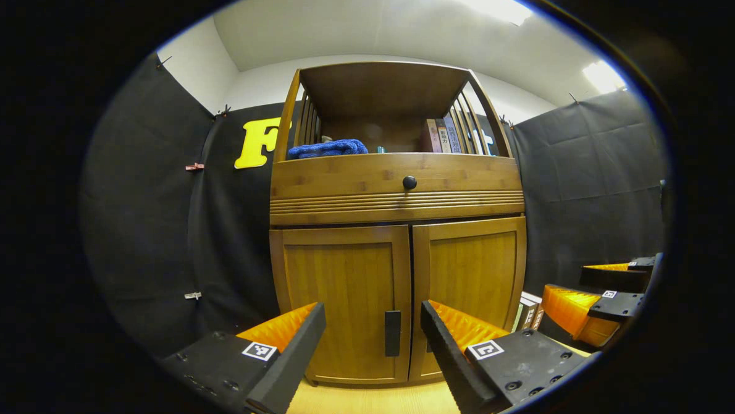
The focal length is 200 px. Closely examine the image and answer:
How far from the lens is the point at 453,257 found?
0.356 metres

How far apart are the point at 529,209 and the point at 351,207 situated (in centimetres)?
118.2

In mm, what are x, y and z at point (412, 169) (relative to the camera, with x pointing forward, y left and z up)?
(377, -88, 84)

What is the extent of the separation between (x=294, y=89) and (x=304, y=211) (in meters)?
0.442

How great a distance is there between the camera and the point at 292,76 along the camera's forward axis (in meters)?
0.986

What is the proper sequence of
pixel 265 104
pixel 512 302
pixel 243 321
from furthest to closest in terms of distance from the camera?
pixel 265 104
pixel 243 321
pixel 512 302

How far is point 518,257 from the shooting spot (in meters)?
0.340

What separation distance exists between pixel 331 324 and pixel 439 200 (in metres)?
0.364

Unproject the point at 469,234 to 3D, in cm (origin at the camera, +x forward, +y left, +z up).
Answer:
(35.6, -20.5, -6.2)

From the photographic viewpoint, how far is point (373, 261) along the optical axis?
0.359m

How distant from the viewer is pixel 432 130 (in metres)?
0.643

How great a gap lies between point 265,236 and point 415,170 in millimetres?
729

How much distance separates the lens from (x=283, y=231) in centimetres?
36.4

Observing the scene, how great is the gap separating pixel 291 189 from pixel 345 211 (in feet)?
0.403

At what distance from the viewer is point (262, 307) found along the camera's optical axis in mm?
754

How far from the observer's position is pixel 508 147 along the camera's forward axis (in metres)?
0.382

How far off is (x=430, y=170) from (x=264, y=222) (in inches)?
29.10

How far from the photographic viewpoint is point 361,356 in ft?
1.084

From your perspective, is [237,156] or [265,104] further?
[265,104]

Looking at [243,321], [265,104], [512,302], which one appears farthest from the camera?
[265,104]

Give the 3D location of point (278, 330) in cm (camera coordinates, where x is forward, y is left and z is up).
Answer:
(8.8, 5.5, -8.4)

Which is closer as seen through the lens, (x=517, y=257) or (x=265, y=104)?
(x=517, y=257)

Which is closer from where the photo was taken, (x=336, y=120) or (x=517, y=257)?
(x=517, y=257)
